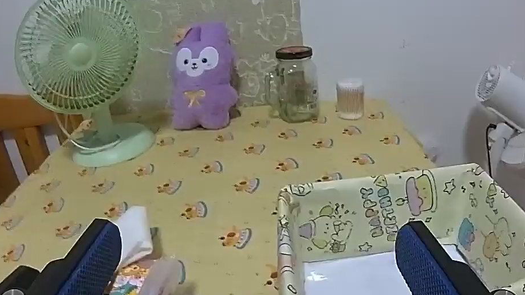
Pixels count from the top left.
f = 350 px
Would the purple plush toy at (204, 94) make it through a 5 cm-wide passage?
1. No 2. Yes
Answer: 1
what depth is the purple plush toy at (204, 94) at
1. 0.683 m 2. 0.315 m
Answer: 1
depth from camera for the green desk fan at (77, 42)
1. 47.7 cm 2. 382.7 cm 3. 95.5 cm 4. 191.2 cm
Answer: 1
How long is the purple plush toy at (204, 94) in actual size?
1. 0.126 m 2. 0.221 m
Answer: 2
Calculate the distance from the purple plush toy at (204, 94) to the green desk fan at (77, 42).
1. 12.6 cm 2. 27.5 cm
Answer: 2
